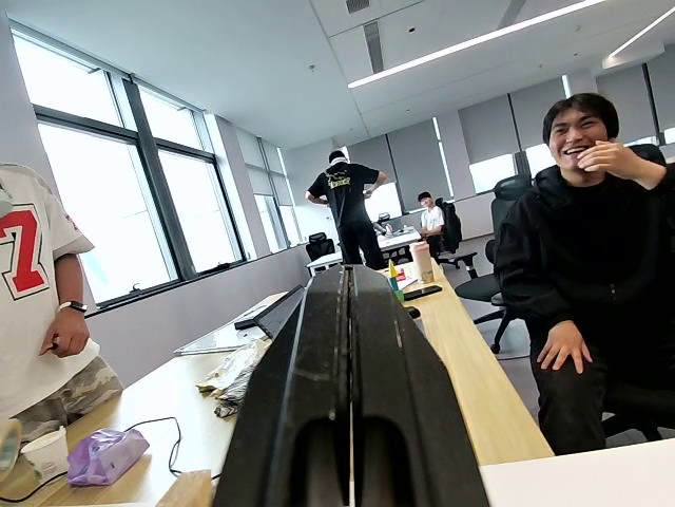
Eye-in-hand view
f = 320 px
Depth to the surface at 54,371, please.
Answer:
About 36in from the camera.
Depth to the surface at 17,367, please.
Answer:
About 32in from the camera.
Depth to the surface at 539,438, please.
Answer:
About 18in from the camera.
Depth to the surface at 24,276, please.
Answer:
About 34in from the camera.
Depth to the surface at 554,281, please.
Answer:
About 38in from the camera.
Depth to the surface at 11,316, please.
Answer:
About 32in from the camera.
